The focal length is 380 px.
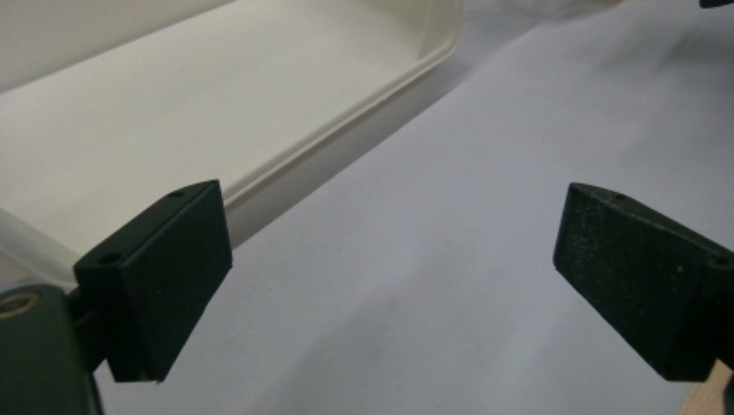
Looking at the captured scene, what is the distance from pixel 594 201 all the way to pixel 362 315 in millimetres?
99

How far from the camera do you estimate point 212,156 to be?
0.673ft

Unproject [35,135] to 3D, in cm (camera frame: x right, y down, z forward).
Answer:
(-19.1, -4.2, 21.4)

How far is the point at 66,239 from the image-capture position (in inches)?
6.81

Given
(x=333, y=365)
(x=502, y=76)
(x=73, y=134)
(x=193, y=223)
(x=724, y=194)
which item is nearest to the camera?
(x=193, y=223)

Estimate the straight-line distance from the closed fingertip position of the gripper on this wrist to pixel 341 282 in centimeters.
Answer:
6.2

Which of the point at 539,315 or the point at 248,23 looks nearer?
the point at 539,315

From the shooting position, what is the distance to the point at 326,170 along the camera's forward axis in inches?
7.86

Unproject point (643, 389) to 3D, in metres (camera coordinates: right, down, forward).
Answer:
(0.101, 0.067, 0.136)

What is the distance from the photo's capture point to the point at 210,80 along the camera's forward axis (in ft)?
0.81

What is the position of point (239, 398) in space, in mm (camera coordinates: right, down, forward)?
(-46, 69, 135)

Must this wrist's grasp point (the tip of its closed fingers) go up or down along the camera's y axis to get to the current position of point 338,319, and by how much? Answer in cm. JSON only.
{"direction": "down", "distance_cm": 4.3}

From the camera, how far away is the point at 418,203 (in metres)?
0.19

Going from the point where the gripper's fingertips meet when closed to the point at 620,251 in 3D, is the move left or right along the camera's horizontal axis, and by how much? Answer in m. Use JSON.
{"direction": "right", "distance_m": 0.042}

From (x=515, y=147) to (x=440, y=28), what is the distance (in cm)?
9.0

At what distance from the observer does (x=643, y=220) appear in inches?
2.85

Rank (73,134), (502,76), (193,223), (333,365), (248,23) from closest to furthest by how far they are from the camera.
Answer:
(193,223) < (333,365) < (73,134) < (502,76) < (248,23)

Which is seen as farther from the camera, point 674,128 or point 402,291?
point 674,128

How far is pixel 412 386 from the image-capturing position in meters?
0.14

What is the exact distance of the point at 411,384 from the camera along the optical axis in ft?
0.45

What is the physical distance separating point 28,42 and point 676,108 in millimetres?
409

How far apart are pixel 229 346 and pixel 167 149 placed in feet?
0.40

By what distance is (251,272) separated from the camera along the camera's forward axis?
0.539 feet

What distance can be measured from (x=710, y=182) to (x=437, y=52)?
163 mm

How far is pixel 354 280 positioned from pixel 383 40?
7.56 inches

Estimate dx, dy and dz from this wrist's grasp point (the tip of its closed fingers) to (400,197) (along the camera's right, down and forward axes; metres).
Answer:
(0.007, -0.007, 0.078)

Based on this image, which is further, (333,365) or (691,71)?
(691,71)
